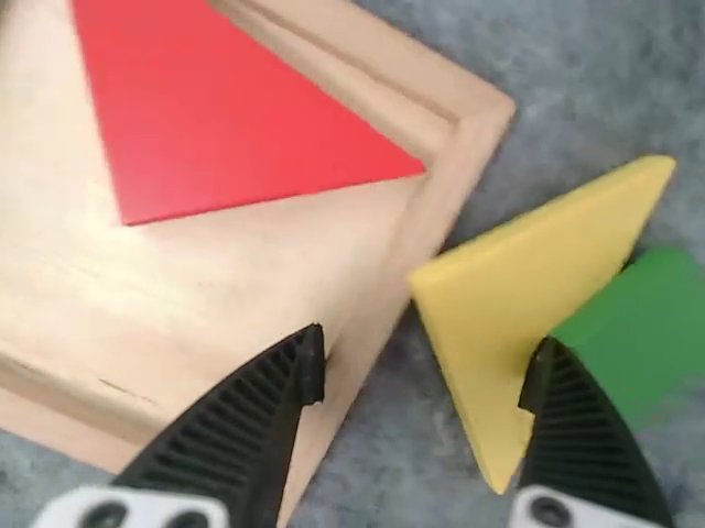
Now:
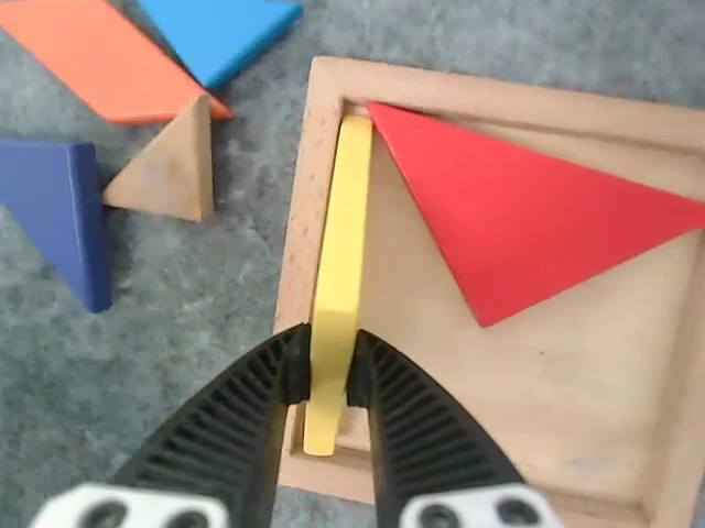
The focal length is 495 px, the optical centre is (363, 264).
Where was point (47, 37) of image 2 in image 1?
out of view
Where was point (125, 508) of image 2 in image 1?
on the gripper
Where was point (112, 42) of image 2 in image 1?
out of view
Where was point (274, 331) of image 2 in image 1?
out of view
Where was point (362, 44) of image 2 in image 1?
out of view
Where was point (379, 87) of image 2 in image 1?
out of view
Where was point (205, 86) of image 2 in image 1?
out of view
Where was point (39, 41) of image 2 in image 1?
out of view
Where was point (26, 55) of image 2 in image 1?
out of view
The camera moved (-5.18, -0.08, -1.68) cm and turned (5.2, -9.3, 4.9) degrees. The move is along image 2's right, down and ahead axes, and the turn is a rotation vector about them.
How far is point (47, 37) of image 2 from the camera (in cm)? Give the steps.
In image 1: out of view, so can't triangulate
Estimated depth ≈ 14.2 cm
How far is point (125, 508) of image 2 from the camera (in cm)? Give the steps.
In image 1: it moves with the camera, so can't triangulate
Estimated depth ≈ 7.2 cm
